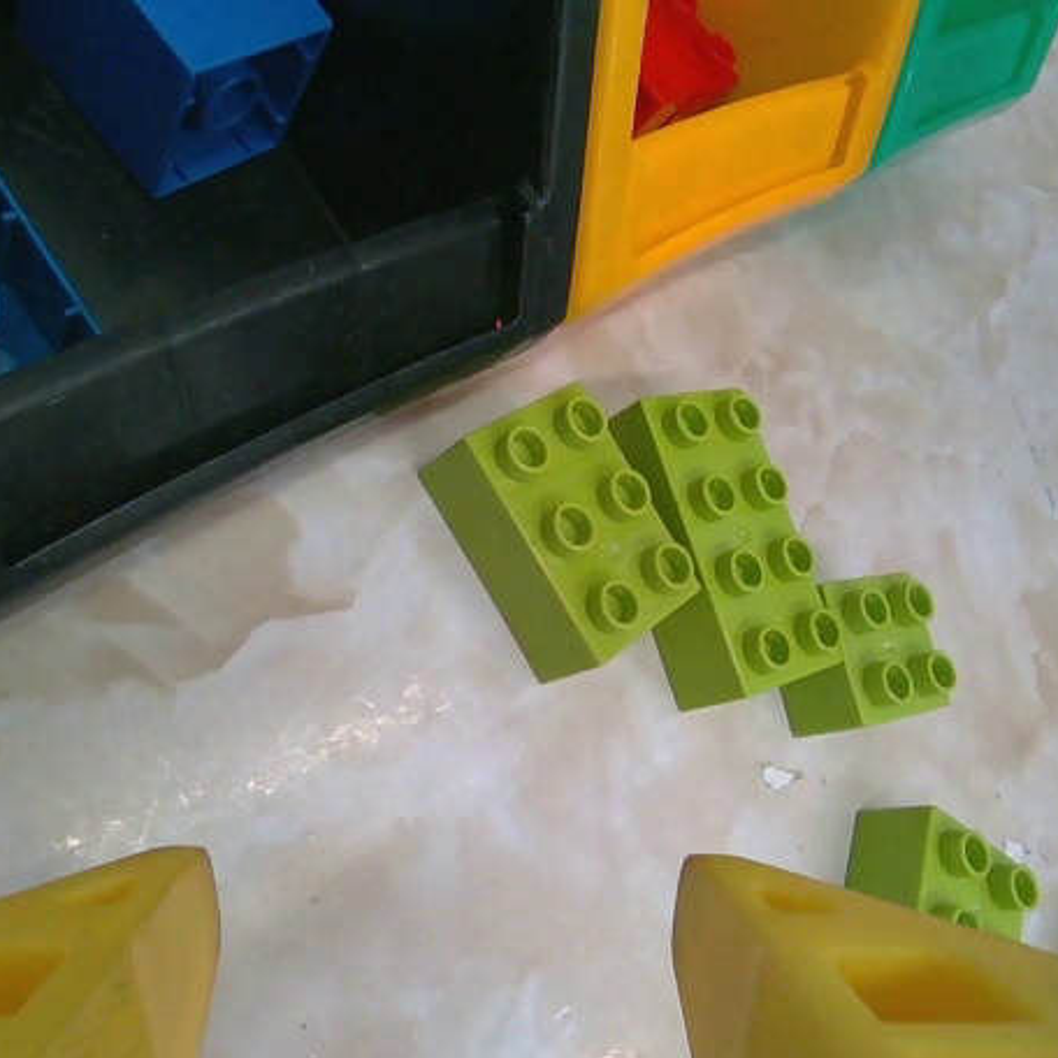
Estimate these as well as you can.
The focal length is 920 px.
What is the depth value of the orange bin at pixel (796, 128)? Answer in a sentence. The distance between the lens and the orange bin at pixel (796, 128) is 20.0cm.
how wide the six-stud lime brick at pixel (539, 497) is? Answer in a sentence. For the six-stud lime brick at pixel (539, 497), the width is 3.7cm.
